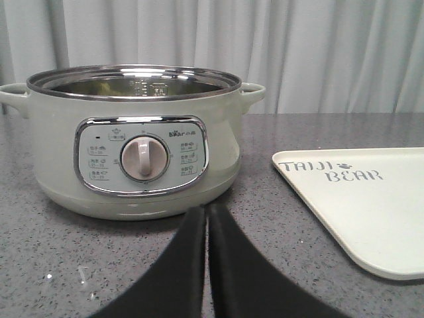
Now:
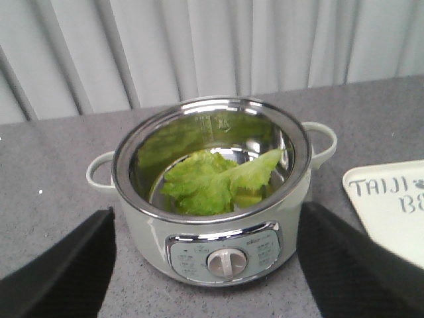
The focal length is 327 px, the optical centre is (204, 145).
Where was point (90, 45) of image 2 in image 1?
[31, 37]
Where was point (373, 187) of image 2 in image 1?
[300, 166]
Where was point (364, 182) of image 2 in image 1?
[292, 163]
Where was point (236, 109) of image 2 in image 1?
[170, 76]
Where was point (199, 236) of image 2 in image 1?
[117, 119]
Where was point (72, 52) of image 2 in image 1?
[10, 41]
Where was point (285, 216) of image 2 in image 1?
[211, 123]
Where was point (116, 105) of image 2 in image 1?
hidden
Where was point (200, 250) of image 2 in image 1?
[115, 137]
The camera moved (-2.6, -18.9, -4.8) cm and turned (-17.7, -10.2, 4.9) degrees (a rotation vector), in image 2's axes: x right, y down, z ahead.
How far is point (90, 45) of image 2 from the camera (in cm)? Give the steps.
In image 1: (31, 37)
Lens distortion: small
Corrected for the turn = (31, 37) rotated by (17.7, 10.2, -4.9) degrees = (67, -62)
Parallax in y = -62 − 45 = -107 px
Pixels from centre = -62 − 145 = -207 px
Depth = (focal length × move down − pixels from centre × move ahead) / parallax = (327 × (-18.9) − (-207) × (-4.8)) / (-107) = (-6180.3 − 993.6) / (-107) = -7173.9 / (-107) = 67.0 cm
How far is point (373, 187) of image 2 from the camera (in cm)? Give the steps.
In image 1: (300, 166)
Lens distortion: small
Corrected for the turn = (300, 166) rotated by (17.7, 10.2, -4.9) degrees = (369, 49)
Parallax in y = 49 − 187 = -138 px
Pixels from centre = 49 − 145 = -96 px
Depth = (focal length × move down − pixels from centre × move ahead) / parallax = (327 × (-18.9) − (-96) × (-4.8)) / (-138) = (-6180.3 − 460.8) / (-138) = -6641.1 / (-138) = 48.1 cm
